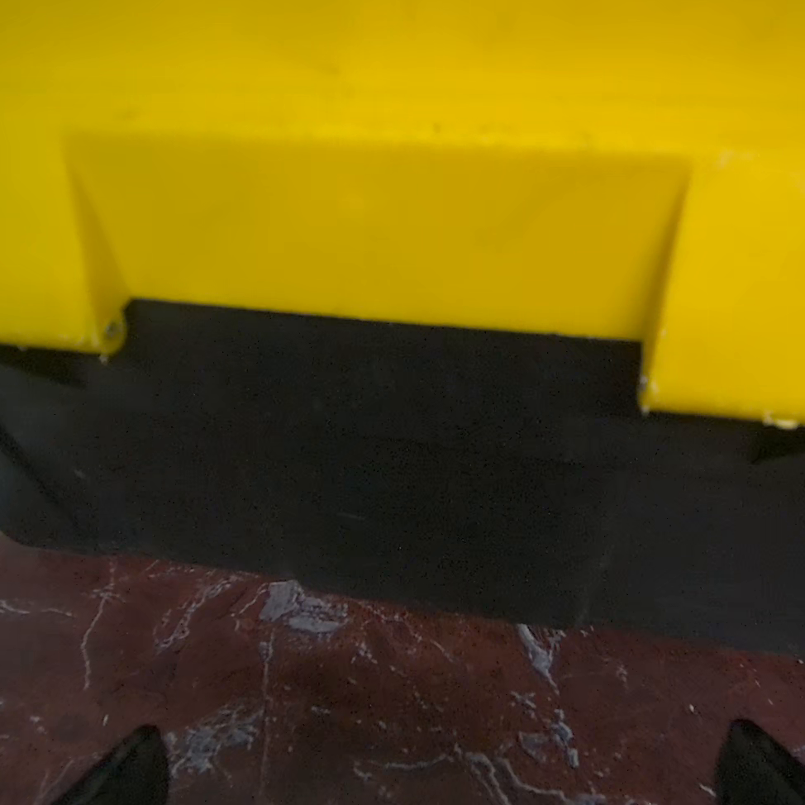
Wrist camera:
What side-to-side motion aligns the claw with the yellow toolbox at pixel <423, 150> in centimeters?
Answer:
left 0.2
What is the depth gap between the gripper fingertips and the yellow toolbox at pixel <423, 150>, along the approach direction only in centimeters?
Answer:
1.2
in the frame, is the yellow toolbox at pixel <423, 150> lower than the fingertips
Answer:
no
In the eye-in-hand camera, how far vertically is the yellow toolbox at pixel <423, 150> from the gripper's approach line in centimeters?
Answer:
up 8.6
